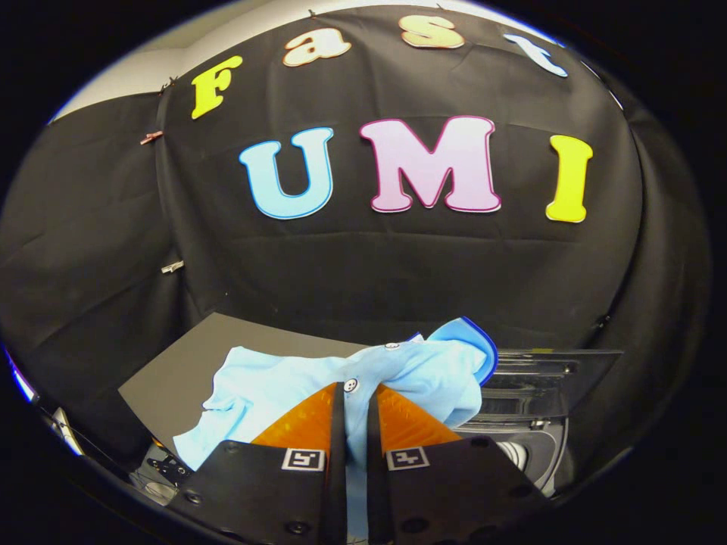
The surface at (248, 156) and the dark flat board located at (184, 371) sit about 75.6 cm from each other.
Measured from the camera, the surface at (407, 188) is 64.0 cm away.
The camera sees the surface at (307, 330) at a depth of 99.4 cm.
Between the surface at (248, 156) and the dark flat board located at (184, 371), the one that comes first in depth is the dark flat board located at (184, 371).
